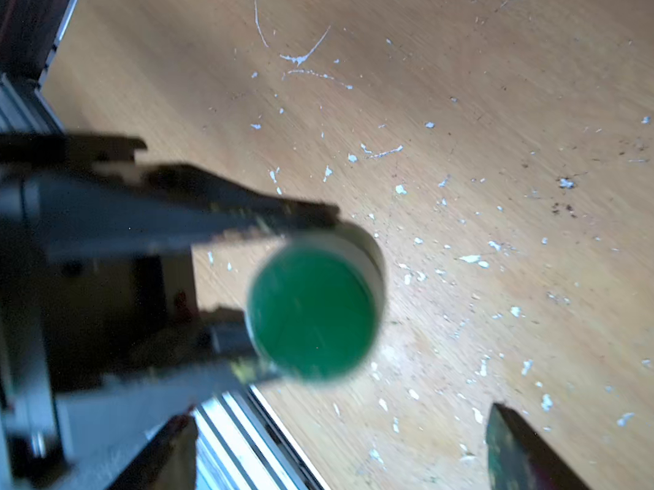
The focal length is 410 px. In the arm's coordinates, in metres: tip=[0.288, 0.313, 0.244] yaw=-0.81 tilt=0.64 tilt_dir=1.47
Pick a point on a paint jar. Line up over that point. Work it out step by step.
Paint jar: pixel (319, 286)
Where the gripper would land: (470, 277)
Gap right in the picture: about -0.001 m
Gap up in the picture: about 0.034 m (as if seen from straight overhead; perspective puts the point's pixel below the landing spot)
Picture right, in the arm's axes = (cos(yaw), sin(yaw)) = (cos(-0.81), sin(-0.81)) = (0.689, -0.724)
Picture up, in the arm's axes = (-sin(yaw), cos(yaw)) = (0.724, 0.689)
Move = gap right * picture right + gap up * picture up = -0.001 * (0.689, -0.724) + 0.034 * (0.724, 0.689) = (0.024, 0.024) m
Goal = tip + move = (0.288, 0.313) + (0.024, 0.024) = (0.312, 0.337) m
Distance to move = sqrt(0.024^2 + 0.024^2) = 0.034 m
Lined up already (within 0.02 m)? 0.034 >= 0.02, so no
